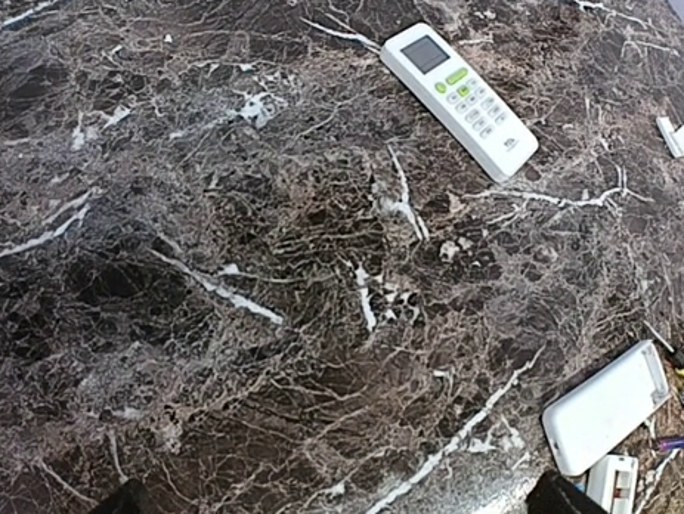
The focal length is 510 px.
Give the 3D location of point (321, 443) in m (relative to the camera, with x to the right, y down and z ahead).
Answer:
(-0.011, 0.105, 0.272)

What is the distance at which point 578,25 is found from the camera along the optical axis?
48.1 centimetres

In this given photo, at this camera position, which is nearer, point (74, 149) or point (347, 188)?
point (74, 149)

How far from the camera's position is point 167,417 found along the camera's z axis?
25.1cm

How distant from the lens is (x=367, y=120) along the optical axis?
34.7cm

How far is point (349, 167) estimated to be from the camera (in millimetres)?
331

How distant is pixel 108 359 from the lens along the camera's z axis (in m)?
0.250

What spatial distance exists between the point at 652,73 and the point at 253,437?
586mm

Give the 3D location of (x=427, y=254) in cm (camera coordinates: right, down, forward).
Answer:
(5.6, -0.1, 32.9)

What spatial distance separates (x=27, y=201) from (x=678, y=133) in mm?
621

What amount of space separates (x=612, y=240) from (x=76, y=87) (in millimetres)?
429

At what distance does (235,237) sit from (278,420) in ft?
0.354

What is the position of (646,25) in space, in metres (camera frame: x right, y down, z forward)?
(0.412, -0.306, 0.549)

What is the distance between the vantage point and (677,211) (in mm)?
439

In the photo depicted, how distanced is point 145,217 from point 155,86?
0.094 meters

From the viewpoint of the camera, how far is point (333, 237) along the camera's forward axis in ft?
1.023

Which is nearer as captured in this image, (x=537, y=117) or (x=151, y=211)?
(x=151, y=211)

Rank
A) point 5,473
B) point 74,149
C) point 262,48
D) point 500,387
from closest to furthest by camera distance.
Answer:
point 5,473 → point 74,149 → point 500,387 → point 262,48

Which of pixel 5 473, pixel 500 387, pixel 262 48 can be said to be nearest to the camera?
pixel 5 473

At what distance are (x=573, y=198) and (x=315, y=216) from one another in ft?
0.735

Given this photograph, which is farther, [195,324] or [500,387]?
[500,387]

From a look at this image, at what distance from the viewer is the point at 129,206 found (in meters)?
0.277

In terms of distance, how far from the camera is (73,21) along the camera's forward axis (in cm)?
30.0
